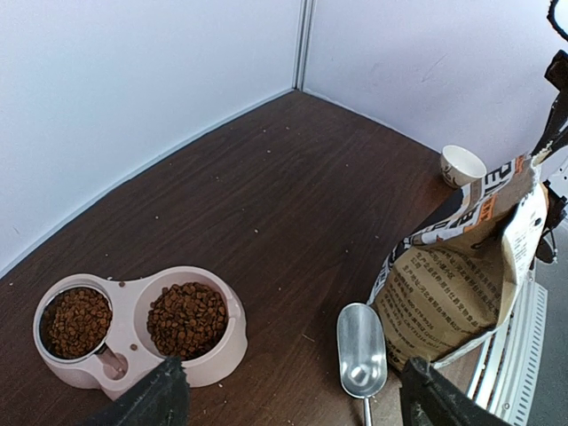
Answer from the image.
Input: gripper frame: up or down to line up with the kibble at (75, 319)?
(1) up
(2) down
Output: (2)
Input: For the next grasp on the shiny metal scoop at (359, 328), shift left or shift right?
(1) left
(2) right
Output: (2)
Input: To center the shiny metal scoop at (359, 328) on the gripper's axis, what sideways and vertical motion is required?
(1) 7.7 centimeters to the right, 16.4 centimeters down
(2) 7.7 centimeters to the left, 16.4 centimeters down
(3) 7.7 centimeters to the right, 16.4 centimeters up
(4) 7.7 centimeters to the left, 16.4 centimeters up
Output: (1)
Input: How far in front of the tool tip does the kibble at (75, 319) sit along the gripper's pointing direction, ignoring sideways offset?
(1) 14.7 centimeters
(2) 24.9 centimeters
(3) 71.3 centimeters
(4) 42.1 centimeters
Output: (1)
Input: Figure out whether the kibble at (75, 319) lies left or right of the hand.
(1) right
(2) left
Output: (2)
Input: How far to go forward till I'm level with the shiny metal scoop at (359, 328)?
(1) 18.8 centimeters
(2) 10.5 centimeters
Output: (1)
